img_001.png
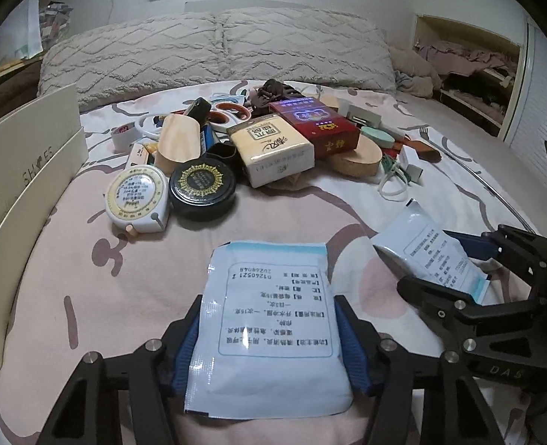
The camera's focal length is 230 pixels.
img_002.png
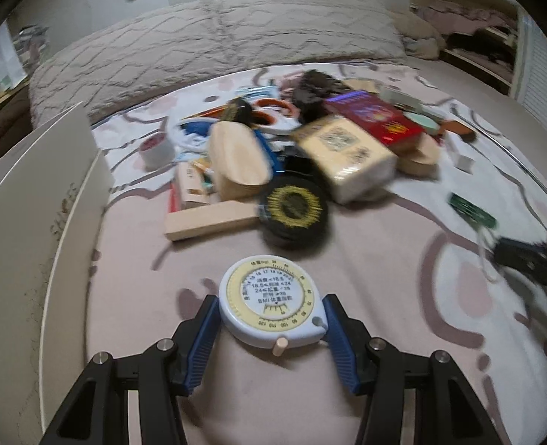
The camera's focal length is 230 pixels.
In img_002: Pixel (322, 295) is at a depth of 5 inches.
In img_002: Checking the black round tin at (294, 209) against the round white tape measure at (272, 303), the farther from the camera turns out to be the black round tin.
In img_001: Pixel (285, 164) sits 7 inches from the camera.
